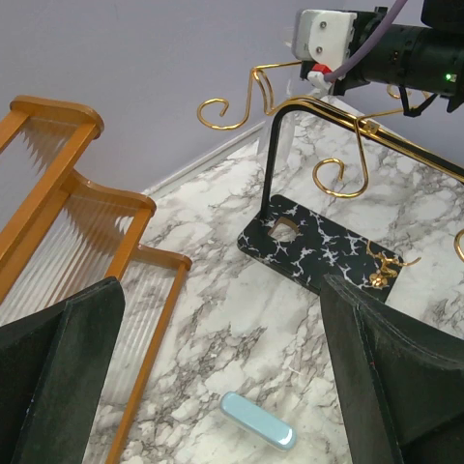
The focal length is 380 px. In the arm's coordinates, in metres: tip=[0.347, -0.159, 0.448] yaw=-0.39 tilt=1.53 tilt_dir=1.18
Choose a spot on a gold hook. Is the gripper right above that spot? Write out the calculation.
Gold hook: at (258, 72)
Spot straight below the gripper: (229, 454)
Gap right in the image ~ 0.037 m
Gap up in the image ~ 0.380 m
Image right, in the arm's axes = (cos(yaw), sin(yaw)) = (cos(-0.39), sin(-0.39)) = (0.925, -0.380)
Image up, in the arm's axes = (-sin(yaw), cos(yaw)) = (0.380, 0.925)
Move = gap right * image right + gap up * image up = 0.037 * (0.925, -0.380) + 0.380 * (0.380, 0.925) = (0.179, 0.337) m
Goal = tip + move = (0.347, -0.159) + (0.179, 0.337) = (0.526, 0.178) m
Distance to move = sqrt(0.179**2 + 0.337**2) = 0.382 m
Lined up (within 0.02 m)? 0.382 >= 0.02, so no
